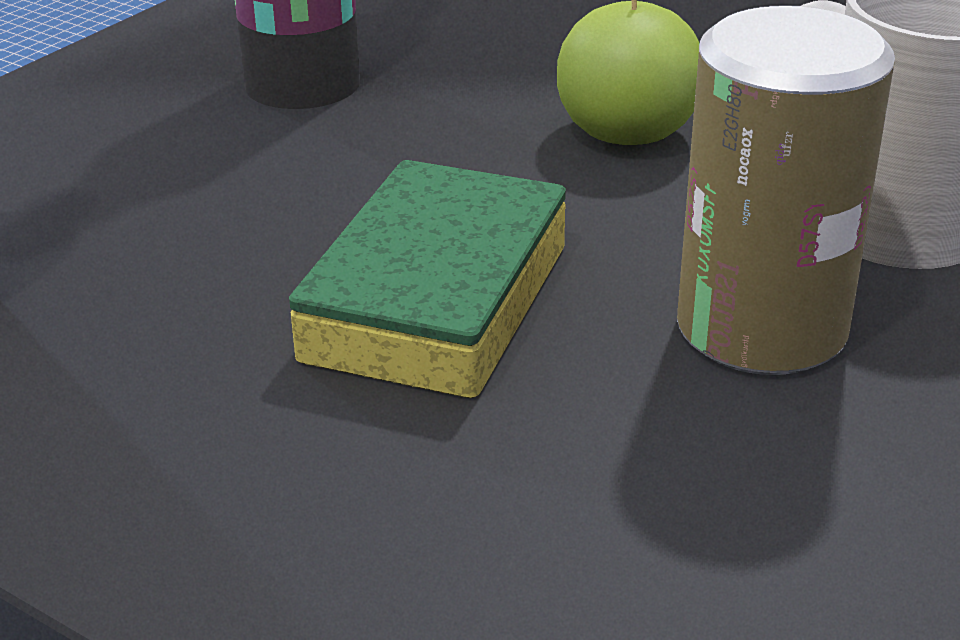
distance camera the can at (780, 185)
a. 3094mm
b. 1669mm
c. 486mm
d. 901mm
c
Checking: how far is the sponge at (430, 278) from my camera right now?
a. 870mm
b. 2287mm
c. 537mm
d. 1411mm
c
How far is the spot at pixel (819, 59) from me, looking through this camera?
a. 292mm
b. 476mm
b
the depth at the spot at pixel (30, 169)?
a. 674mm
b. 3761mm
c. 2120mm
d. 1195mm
a
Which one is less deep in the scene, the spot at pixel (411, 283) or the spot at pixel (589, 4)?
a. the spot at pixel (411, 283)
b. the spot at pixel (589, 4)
a
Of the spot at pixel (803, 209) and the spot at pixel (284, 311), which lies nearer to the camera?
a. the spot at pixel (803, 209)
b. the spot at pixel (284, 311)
a
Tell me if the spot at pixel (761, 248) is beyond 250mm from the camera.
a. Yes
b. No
a
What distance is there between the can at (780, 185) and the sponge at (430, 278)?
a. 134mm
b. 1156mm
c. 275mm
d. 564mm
a
